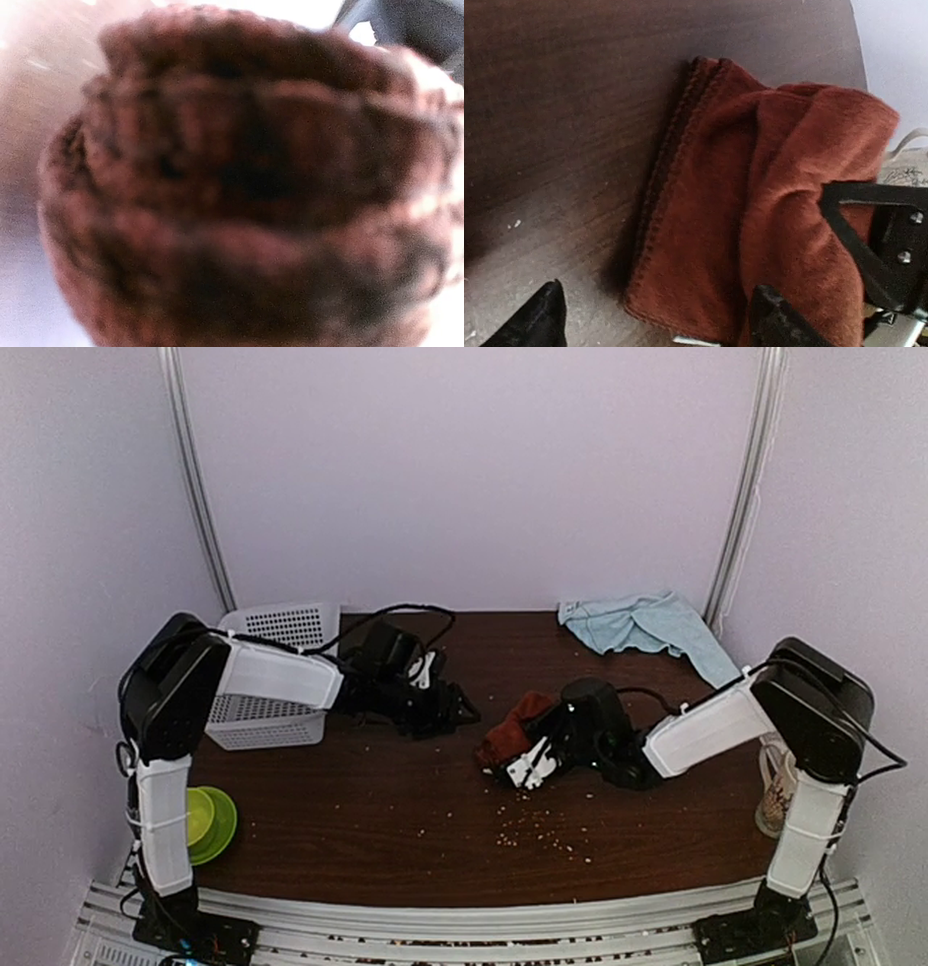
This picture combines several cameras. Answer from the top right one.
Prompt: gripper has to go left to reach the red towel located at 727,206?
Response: no

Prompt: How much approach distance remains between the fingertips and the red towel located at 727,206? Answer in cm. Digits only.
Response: 5.9

